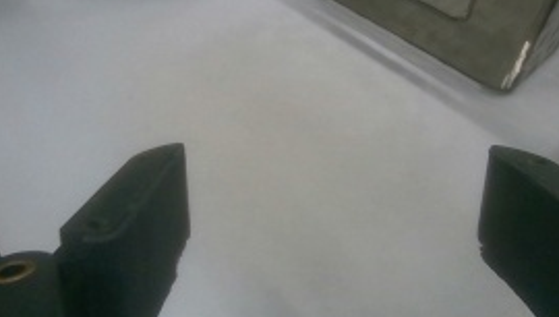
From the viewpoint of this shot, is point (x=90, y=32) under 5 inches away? no
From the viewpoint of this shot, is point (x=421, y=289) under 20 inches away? yes
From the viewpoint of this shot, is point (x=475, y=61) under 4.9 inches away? no
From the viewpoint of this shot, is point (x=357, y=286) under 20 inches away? yes
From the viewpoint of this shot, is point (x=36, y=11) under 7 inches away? no
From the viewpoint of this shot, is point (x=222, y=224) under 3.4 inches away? no
